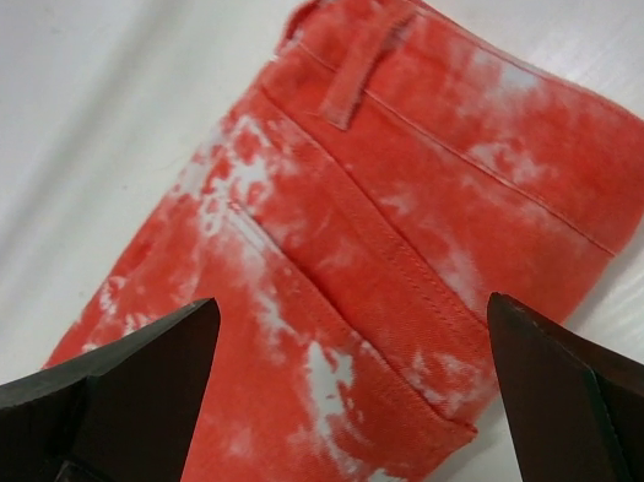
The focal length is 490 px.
fingertip plane to the waistband at [502, 131]: 70 mm
the waistband at [502, 131] sideways distance from gripper: Right 56 mm
